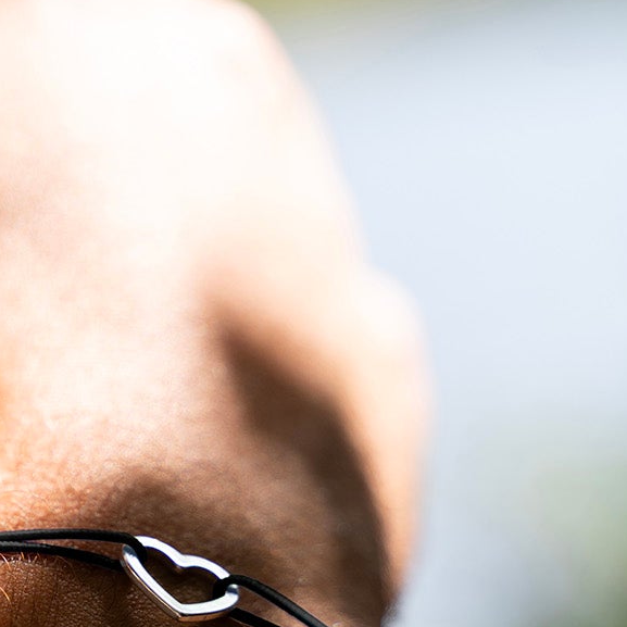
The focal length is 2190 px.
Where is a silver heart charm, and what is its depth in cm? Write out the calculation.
Position in the image: (178, 565)
Edge pixels: (120, 549), (232, 606)
Apparent span = √((232 - 120)² + (606 - 549)²) = 126 px
Real span ≈ 1.4 cm
Depth = focal length · real span / apparent span = 2190 · 1.4 / 126 = 24.3 cm
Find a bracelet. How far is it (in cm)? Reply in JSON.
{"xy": [158, 592], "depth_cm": 24.9}
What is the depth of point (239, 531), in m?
0.264
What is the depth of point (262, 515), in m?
0.268
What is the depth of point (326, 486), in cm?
28.0
